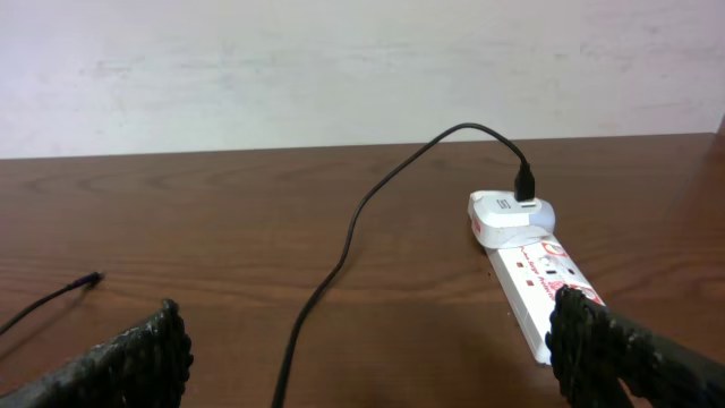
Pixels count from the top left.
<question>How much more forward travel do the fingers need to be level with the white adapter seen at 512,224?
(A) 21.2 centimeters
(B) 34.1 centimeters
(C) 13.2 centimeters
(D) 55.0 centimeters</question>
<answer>(A) 21.2 centimeters</answer>
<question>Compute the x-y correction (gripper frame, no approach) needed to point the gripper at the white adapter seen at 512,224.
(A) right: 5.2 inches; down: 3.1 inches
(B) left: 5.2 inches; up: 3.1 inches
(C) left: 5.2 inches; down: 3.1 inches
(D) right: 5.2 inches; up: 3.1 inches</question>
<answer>(A) right: 5.2 inches; down: 3.1 inches</answer>
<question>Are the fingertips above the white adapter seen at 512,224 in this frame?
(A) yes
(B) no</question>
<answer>(B) no</answer>
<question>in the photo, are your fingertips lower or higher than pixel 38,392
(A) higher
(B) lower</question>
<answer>(A) higher</answer>
